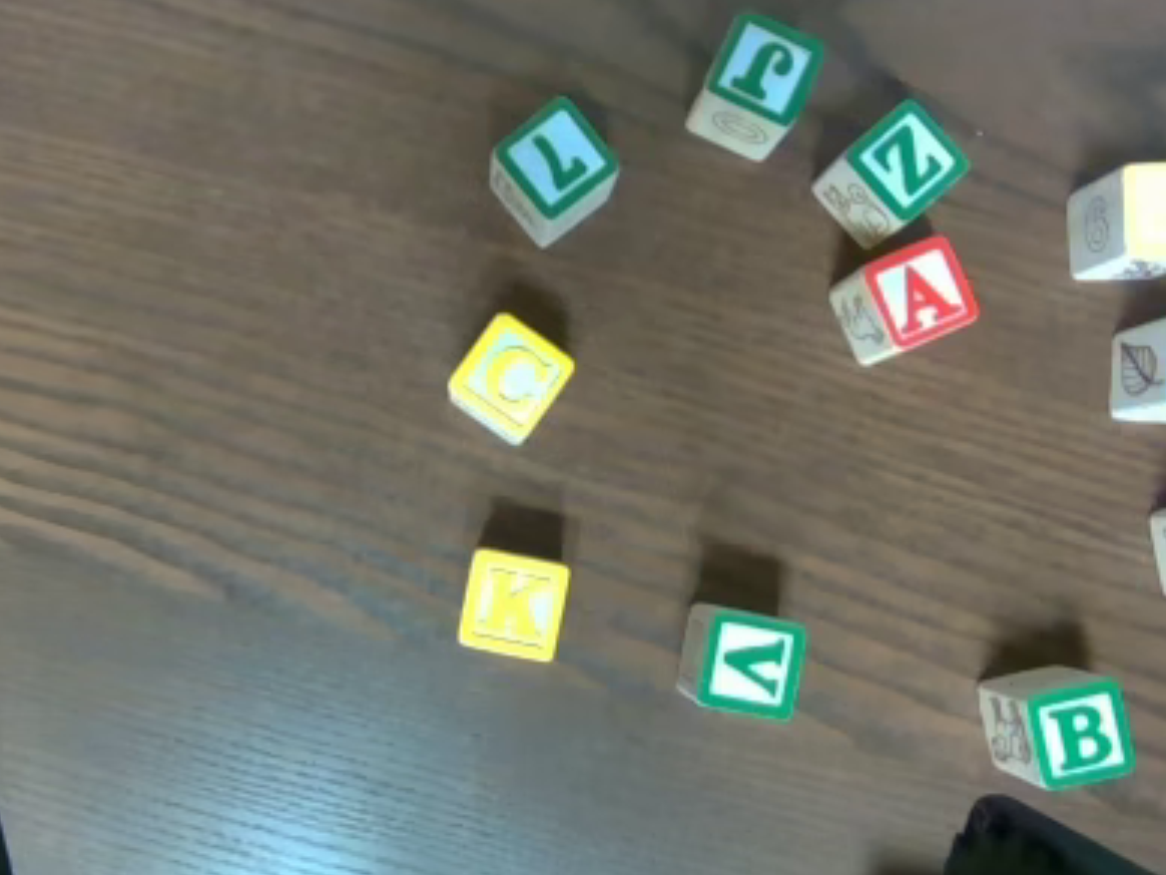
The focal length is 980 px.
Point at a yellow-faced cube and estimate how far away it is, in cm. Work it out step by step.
Location: (512, 374)
Endpoints: (481, 419), (539, 338)
Span in pixels = √((539 - 481)² + (419 - 338)²) = 100 px
Physical span ≈ 3.1 cm
Depth = focal length · physical span / span in pixels = 980 · 3.1 / 100 = 30.4 cm
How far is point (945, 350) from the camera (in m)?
0.34
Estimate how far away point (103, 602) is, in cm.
33.2
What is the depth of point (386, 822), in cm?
33.1
